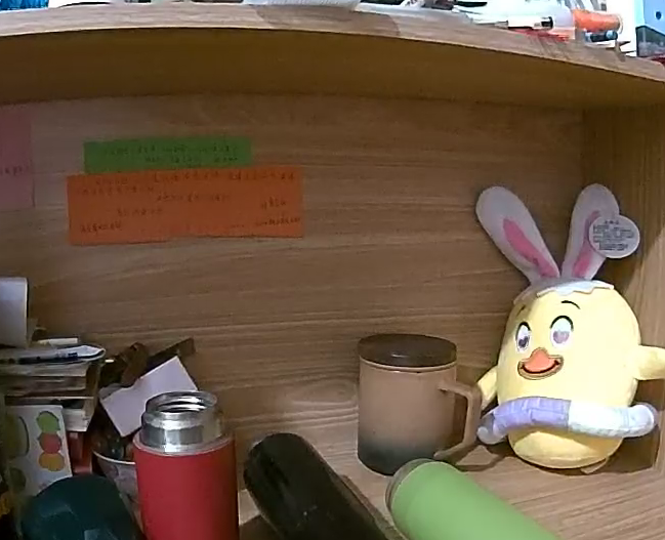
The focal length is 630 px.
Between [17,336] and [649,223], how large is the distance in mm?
571

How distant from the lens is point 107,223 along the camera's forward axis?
524 mm

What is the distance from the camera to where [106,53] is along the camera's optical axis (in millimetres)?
361

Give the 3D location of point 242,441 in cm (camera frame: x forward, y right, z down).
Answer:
(57.8, -8.5, 16.2)

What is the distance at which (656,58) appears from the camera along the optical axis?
42.6 cm

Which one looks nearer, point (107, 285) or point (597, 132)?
point (107, 285)

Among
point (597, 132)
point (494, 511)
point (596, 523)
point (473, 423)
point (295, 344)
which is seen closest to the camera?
point (494, 511)

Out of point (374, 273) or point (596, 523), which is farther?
point (374, 273)

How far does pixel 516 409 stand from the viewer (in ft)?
1.721

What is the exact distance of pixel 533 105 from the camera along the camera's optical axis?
23.83 inches

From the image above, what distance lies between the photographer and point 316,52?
40.1cm

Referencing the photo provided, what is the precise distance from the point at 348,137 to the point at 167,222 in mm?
185

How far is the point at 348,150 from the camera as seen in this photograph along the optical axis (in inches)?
23.09

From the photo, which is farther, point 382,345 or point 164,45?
point 382,345

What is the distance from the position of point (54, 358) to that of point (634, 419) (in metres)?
0.471

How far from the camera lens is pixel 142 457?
13.16 inches

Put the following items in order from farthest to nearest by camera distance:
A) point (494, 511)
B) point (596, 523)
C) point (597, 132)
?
point (597, 132) > point (596, 523) > point (494, 511)

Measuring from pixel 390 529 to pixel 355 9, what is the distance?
364mm

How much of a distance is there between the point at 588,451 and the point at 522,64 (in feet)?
1.084

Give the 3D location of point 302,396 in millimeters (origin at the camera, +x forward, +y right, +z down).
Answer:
(595, -28, 121)

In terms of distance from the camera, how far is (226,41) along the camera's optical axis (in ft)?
1.180

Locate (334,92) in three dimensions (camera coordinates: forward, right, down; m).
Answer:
(0.551, 0.004, -0.160)

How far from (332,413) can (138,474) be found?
0.292 meters
